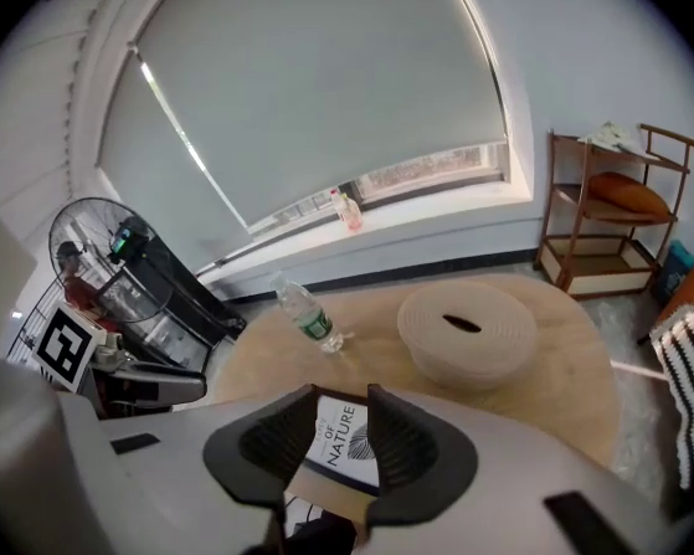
what's the real distance the point at x=386, y=174 to the point at x=410, y=272
[feet] Answer: About 2.4 ft
camera to the point at x=410, y=272 distance pls
[feet] Answer: About 4.1 ft
What's the distance to the point at x=299, y=231 from the camera position, in feet? Answer: About 5.4 ft
Does the point at x=350, y=144 appear closer to the camera than the point at x=322, y=242 in this picture? Write 1 for yes and 0 for no. Answer: 1
What depth would a depth sensor at the camera report for the point at x=386, y=174, in feet? Answer: About 4.2 ft
Which one is more in the foreground, the point at x=180, y=304 or the point at x=375, y=253? Answer: The point at x=375, y=253
